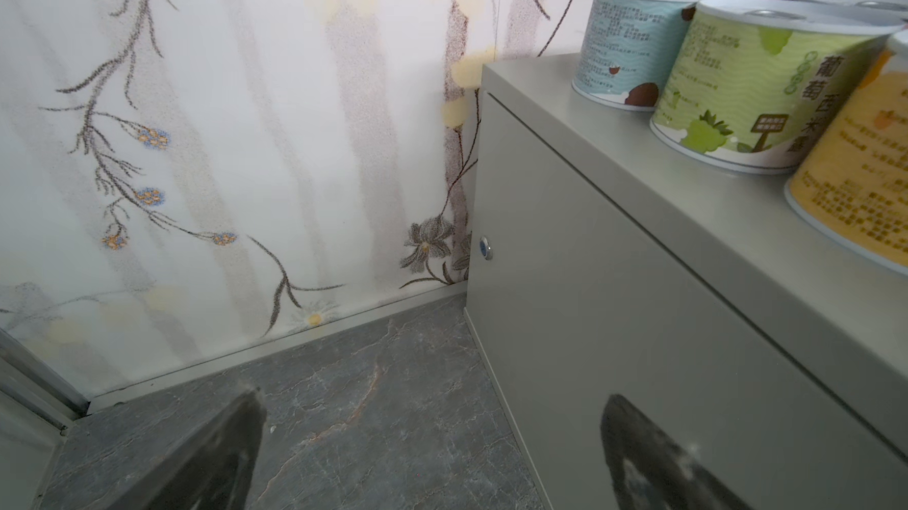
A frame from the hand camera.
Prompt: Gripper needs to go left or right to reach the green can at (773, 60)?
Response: Right

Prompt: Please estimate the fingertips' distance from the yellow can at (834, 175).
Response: Around 0.179 m

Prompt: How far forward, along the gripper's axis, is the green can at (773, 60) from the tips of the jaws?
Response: Around 0.097 m

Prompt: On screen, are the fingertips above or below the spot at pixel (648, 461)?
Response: Above

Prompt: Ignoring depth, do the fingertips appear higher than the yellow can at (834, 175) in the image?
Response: No

